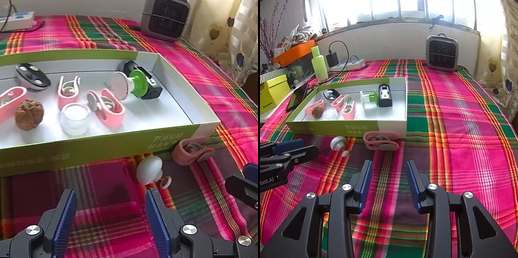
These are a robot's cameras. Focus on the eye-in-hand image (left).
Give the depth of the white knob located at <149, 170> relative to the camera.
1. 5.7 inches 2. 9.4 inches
1
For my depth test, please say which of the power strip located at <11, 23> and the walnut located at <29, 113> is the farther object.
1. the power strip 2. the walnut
1
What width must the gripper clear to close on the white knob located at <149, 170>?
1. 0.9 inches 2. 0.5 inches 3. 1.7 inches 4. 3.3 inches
1
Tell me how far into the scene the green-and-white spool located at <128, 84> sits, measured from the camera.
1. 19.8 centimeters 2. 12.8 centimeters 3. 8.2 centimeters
1
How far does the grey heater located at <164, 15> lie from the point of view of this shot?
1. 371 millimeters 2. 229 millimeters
1
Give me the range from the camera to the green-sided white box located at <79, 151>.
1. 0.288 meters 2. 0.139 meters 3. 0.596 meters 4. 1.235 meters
2
